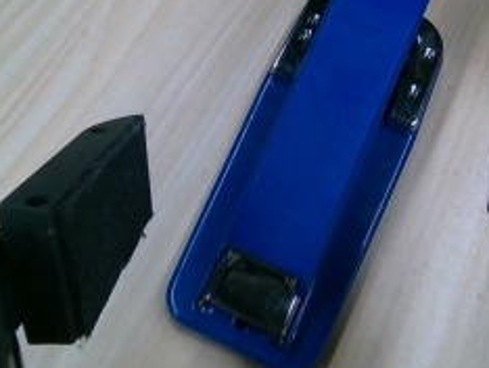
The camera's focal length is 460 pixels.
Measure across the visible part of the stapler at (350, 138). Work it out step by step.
Physical size ≈ 5.5 cm
Edges: (257, 96), (403, 163)
Apparent size = √((403 - 257)² + (163 - 96)²) = 161 px
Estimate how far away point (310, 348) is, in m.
0.129
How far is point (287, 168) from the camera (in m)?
0.118
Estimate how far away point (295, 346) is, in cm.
12.8
